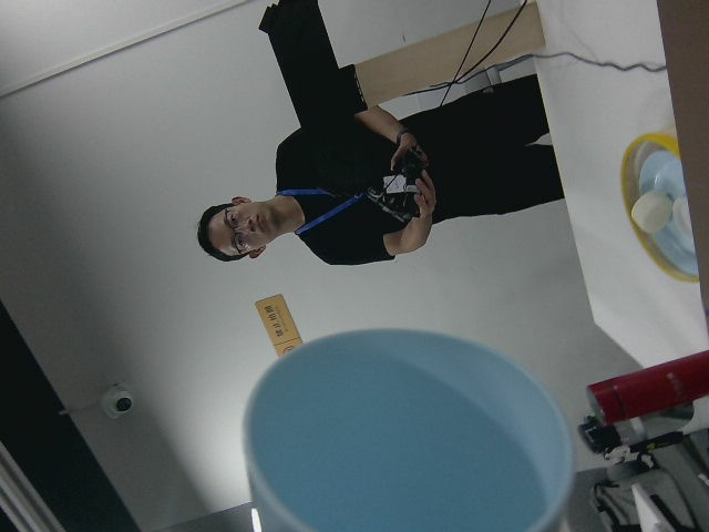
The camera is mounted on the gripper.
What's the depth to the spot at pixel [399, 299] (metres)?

approx. 2.67 meters

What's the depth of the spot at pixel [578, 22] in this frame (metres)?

approx. 0.92 meters

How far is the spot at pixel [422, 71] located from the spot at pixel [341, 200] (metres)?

approx. 0.65 meters

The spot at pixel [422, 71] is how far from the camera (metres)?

approx. 1.11 meters

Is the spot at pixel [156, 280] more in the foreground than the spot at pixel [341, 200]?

nope

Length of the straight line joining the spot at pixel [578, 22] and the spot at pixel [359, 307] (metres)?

approx. 1.91 meters

